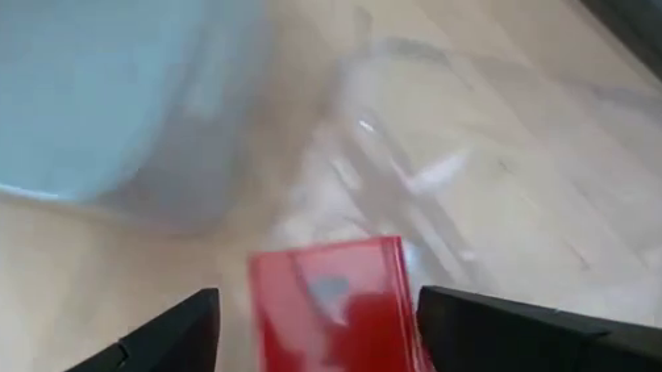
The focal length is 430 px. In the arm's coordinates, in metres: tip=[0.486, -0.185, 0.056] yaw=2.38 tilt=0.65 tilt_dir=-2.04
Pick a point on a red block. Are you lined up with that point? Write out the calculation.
Red block: at (345, 345)
Where the gripper would land if lowered vertically: (331, 313)
Error right in the image ≈ 0.004 m
Error up in the image ≈ -0.009 m
Image right, in the arm's axes = (cos(yaw), sin(yaw)) = (cos(2.38), sin(2.38)) = (-0.724, 0.690)
Image up, in the arm's axes = (-sin(yaw), cos(yaw)) = (-0.690, -0.724)
Move = error right · image right + error up · image up = 0.004 · (-0.724, 0.690) + (-0.009) · (-0.690, -0.724) = (0.003, 0.009) m
Goal = tip + move = (0.486, -0.185) + (0.003, 0.009) = (0.489, -0.176) m
Distance to move = √(0.003² + 0.009²) = 0.009 m
Lined up (within 0.02 m)? 0.009 < 0.02, so yes
